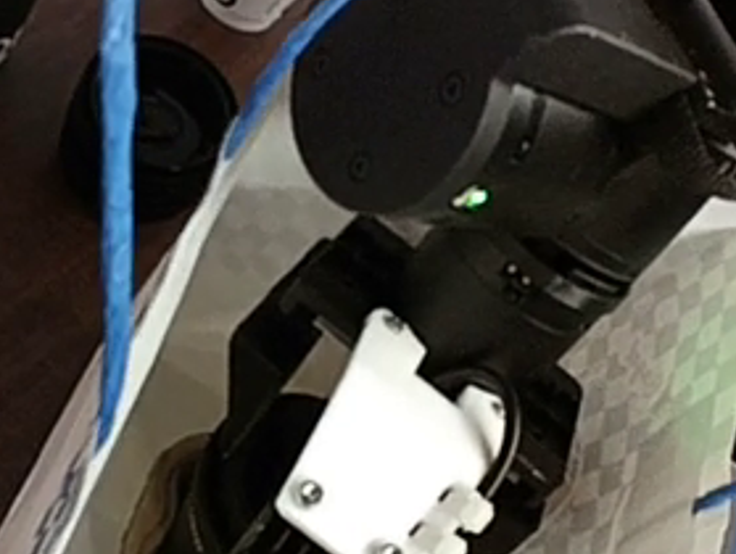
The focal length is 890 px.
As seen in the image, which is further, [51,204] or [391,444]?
[51,204]

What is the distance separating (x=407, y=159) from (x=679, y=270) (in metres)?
0.18

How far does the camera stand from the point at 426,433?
0.23m

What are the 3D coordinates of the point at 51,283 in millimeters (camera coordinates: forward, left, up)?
(447, 166, -3)

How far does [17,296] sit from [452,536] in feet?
0.98

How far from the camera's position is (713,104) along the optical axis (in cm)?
19.0

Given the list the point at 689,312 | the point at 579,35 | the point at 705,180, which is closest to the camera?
the point at 579,35

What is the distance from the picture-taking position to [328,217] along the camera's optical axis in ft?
1.19

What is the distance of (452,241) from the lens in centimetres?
25.1

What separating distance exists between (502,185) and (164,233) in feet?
1.12

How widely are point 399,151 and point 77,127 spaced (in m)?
0.31

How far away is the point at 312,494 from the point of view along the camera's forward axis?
21.4cm

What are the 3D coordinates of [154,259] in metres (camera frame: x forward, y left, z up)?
(0.485, 0.119, 0.010)

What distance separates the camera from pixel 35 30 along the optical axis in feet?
1.71

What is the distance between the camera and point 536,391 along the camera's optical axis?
271 mm

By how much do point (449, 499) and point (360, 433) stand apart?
0.095 feet

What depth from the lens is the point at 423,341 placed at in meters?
0.26

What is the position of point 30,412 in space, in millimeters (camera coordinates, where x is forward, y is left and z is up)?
(408, 164, -66)

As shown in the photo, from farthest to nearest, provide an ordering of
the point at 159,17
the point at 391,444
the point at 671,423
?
the point at 159,17, the point at 671,423, the point at 391,444

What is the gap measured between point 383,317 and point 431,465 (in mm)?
48

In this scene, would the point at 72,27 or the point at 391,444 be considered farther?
the point at 72,27

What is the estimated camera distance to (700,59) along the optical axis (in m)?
0.20

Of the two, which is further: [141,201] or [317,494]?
[141,201]
